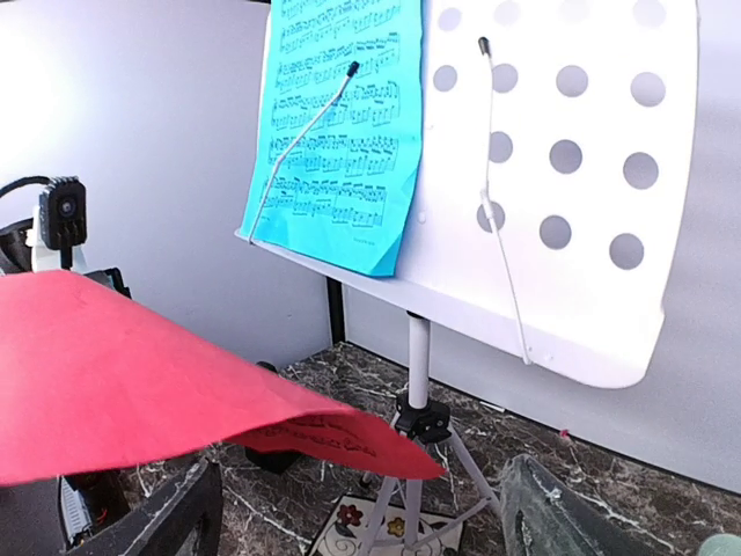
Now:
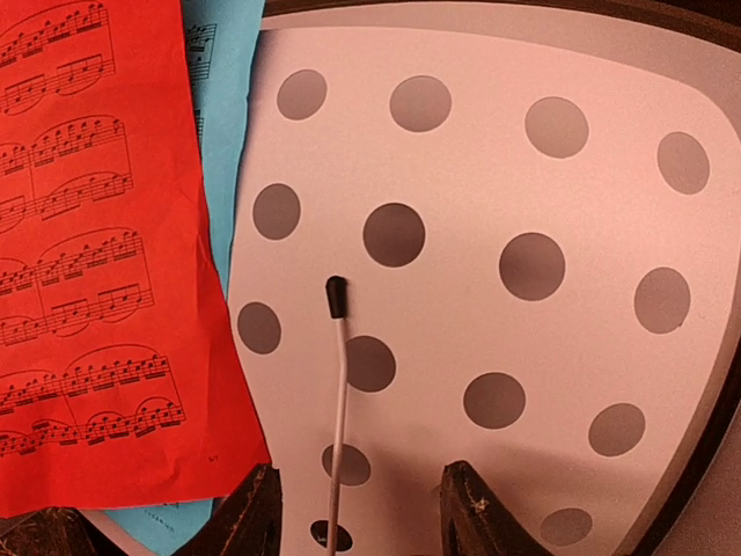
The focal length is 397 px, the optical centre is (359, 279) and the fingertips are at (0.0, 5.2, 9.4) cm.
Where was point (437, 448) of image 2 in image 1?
[546, 116]
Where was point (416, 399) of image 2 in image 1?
[531, 90]
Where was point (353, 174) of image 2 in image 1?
out of view
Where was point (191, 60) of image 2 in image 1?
out of view
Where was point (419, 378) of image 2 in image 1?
[531, 77]
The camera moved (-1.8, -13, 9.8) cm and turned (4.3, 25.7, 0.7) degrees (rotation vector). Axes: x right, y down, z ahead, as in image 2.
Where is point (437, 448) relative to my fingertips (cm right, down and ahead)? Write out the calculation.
Match in image 1: (546, 116)
Lens distortion: too large to triangulate
Depth by eye ≈ 12.3 cm
Right of the camera ≈ 2.6 cm
Down from the camera ≈ 5.7 cm
Offset = (right, down, depth) - fingertips = (2.6, 5.7, 12.3) - (0.0, 5.2, 9.4) = (2.6, 0.5, 2.9) cm
Between the fingers? no
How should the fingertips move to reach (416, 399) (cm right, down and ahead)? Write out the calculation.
Match in image 1: (531, 90)
Lens distortion: too large to triangulate
Depth by eye ≈ 12.4 cm
Right of the camera ≈ 1.8 cm
Down from the camera ≈ 3.9 cm
Offset = (right, down, depth) - fingertips = (1.8, 3.9, 12.4) - (0.0, 5.2, 9.4) = (1.8, -1.3, 3.0) cm
Between the fingers? no
